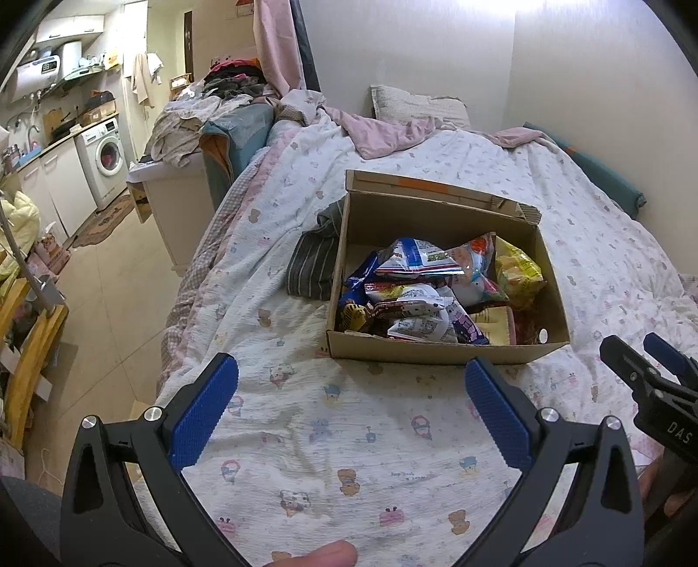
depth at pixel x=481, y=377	9.2 cm.
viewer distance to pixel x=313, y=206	54.7 cm.
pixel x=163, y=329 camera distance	88.7 cm.
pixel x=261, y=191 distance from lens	46.0 cm.
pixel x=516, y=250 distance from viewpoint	30.2 cm.
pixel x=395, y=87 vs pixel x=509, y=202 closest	Pixel x=509, y=202.
